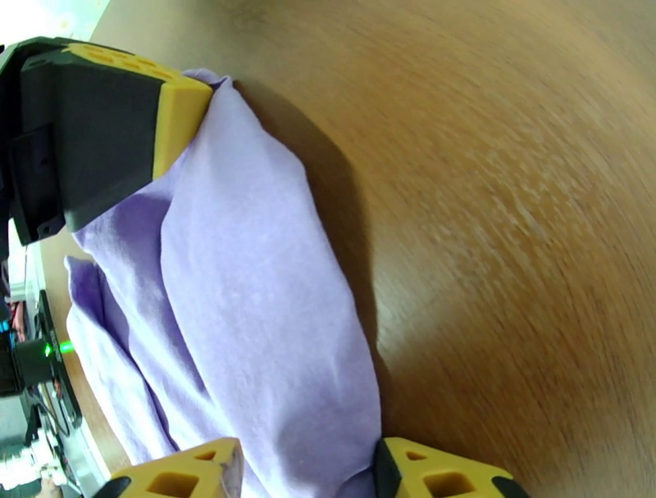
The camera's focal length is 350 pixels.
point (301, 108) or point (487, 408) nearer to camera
point (487, 408)
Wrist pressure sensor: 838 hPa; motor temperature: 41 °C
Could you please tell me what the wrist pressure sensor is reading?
The wrist pressure sensor is reading 838 hPa.
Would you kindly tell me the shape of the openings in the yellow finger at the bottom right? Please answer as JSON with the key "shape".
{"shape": "roughly triangular or four-sided with rounded corners"}
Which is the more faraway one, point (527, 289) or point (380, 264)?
point (380, 264)
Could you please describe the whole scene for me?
A piece of light purple fabric lies bunched on a brown wooden surface, with black and yellow gripper parts around it. Two yellow fingers reach in from the bottom edge, and another gripper touches the fabric at the upper left. Some blurry equipment with a small green light is visible at the left edge.
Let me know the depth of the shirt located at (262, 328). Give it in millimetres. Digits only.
100
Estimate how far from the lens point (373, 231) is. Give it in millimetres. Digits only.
90
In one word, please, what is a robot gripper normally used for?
Grasping
